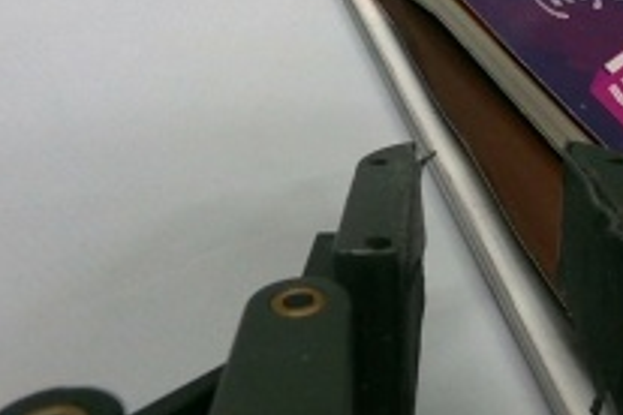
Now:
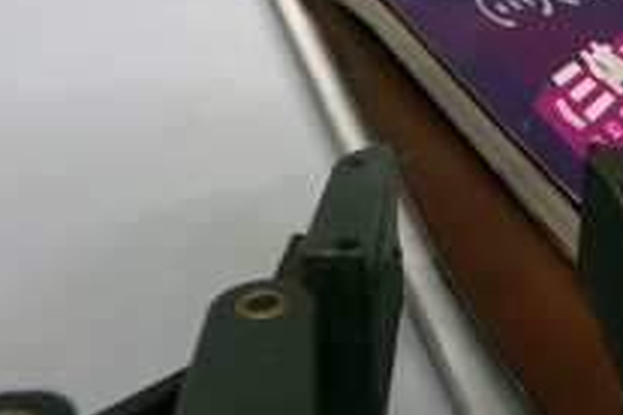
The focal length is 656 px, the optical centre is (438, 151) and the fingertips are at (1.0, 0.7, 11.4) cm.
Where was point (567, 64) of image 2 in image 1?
[618, 53]
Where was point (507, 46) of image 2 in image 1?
[562, 36]
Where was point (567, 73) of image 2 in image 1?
[618, 62]
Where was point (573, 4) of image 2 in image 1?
out of view
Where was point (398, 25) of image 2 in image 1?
[464, 15]
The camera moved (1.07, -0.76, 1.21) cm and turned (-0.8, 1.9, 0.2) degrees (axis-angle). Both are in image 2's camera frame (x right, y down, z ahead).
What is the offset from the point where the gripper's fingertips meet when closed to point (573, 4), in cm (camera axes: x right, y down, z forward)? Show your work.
Match in image 1: out of view, so can't triangulate
Depth ≈ 19.3 cm
Right of the camera = (x - centre x) × depth / focal length = (573 - 438) × 19.3 / 656 = 4.0 cm
Down from the camera = (y - centre y) × depth / focal length = (4 - 151) × 19.3 / 656 = -4.3 cm
Offset = (right, down, depth) - fingertips = (4.0, -4.3, 19.3) - (1.0, 0.7, 11.4) = (3.0, -5.0, 7.9) cm
Between the fingers? no
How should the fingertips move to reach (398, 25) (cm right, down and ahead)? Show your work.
Match in image 1: (464, 15)
Lens distortion: small
Without the rotation = (464, 15) rotated by (0.8, -1.9, -0.2) degrees = (442, 5)
Parallax in x = 442 - 398 = 44 px
Pixels from centre = 442 - 438 = 4 px
Depth = (focal length × move right - pixels from centre × move ahead) / parallax = (656 × 1.07 - 4 × 1.21) / 44 = (701.92 - 4.84) / 44 = 697.08 / 44 = 15.8 cm
Right of the camera = (x - centre x) × depth / focal length = (398 - 438) × 15.8 / 656 = -1.0 cm
Down from the camera = (y - centre y) × depth / focal length = (25 - 151) × 15.8 / 656 = -3.0 cm
Offset = (right, down, depth) - fingertips = (-1.0, -3.0, 15.8) - (1.0, 0.7, 11.4) = (-2.0, -3.7, 4.4) cm
Between the fingers? no
